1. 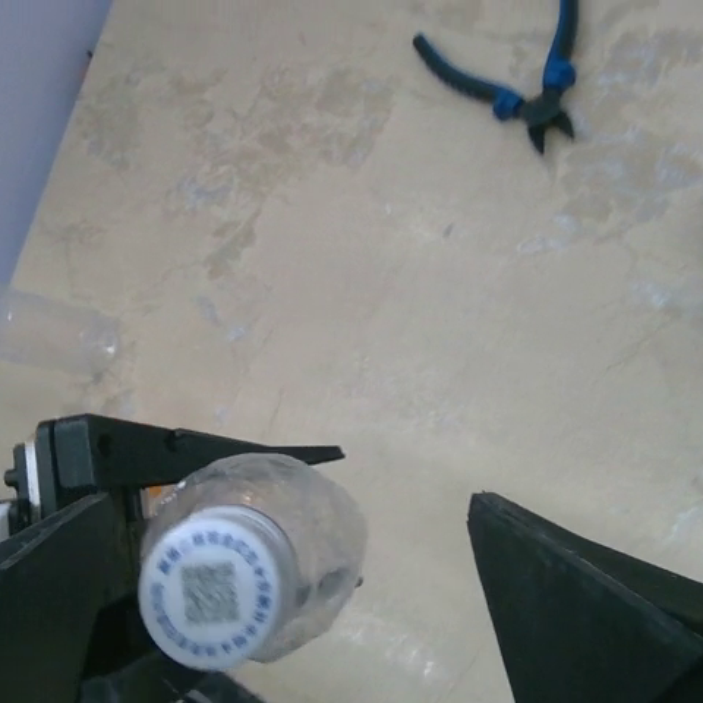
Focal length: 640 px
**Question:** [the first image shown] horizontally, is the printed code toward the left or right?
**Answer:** left

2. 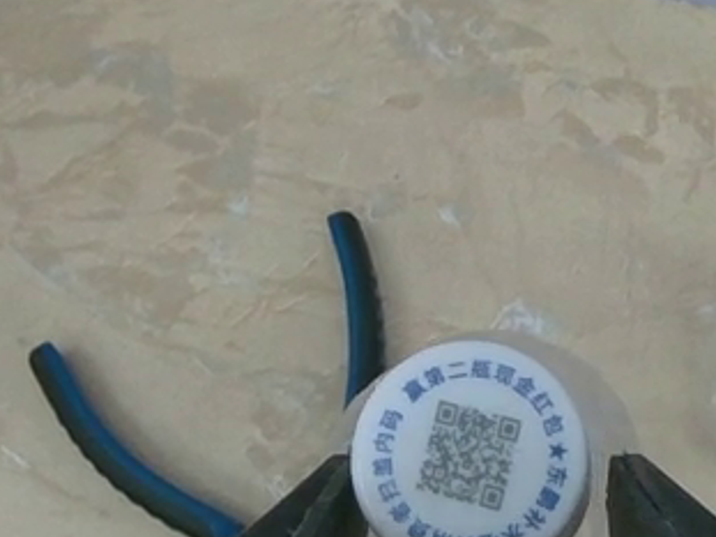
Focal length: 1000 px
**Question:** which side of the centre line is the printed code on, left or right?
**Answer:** right

